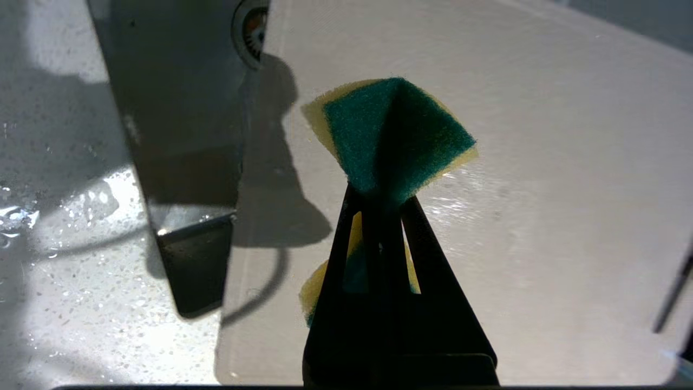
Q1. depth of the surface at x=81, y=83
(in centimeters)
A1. Looks like 24.3 centimeters.

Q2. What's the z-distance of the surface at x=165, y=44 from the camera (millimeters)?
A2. About 486 millimeters.

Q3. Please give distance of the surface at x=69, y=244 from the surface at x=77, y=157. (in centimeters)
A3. 6.3 centimeters

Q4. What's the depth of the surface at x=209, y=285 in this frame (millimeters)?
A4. The depth is 374 millimeters.

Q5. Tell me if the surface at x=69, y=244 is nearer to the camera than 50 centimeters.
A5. yes

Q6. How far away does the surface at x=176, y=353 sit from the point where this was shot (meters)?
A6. Roughly 0.316 meters from the viewpoint.

